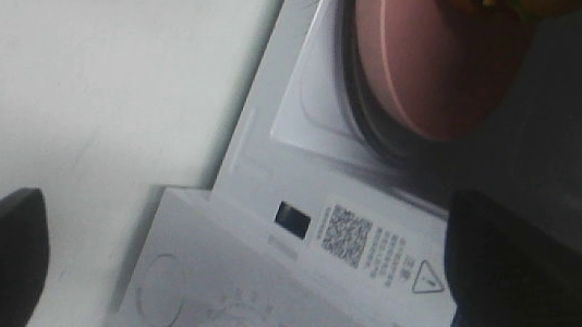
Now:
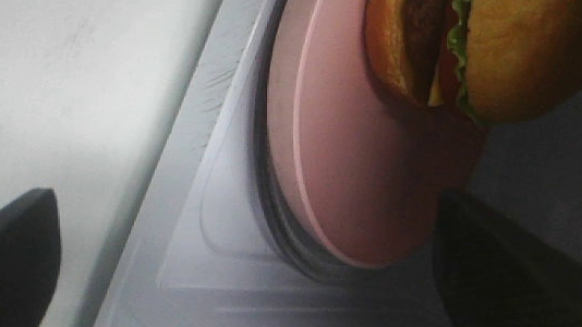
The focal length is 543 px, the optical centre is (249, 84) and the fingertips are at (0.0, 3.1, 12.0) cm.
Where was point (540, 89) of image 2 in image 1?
out of view
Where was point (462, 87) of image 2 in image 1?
out of view
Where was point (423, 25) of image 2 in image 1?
out of view
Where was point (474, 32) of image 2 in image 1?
out of view
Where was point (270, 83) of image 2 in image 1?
out of view
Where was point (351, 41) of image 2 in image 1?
out of view
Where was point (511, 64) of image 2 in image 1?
out of view
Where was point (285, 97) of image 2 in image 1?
out of view
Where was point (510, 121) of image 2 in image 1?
[551, 13]
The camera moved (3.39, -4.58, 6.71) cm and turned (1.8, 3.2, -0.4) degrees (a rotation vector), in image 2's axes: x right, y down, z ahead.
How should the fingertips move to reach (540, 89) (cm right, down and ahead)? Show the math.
Match in image 1: out of view, so can't triangulate
Estimated depth ≈ 23.2 cm
Right of the camera = (x - centre x) · depth / focal length = (540 - 249) · 23.2 / 543 = 12.4 cm
Down from the camera = (y - centre y) · depth / focal length = (89 - 84) · 23.2 / 543 = 0.2 cm
Offset = (right, down, depth) - fingertips = (12.4, 0.2, 23.2) - (0.0, 3.1, 12.0) = (12.4, -2.9, 11.2) cm
Is that point where the fingertips would close? no
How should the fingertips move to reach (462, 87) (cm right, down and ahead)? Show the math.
Match in image 1: out of view, so can't triangulate
Estimated depth ≈ 24.3 cm
Right of the camera = (x - centre x) · depth / focal length = (462 - 249) · 24.3 / 543 = 9.5 cm
Down from the camera = (y - centre y) · depth / focal length = (87 - 84) · 24.3 / 543 = 0.1 cm
Offset = (right, down, depth) - fingertips = (9.5, 0.1, 24.3) - (0.0, 3.1, 12.0) = (9.5, -3.0, 12.3) cm
Is that point where the fingertips would close? no
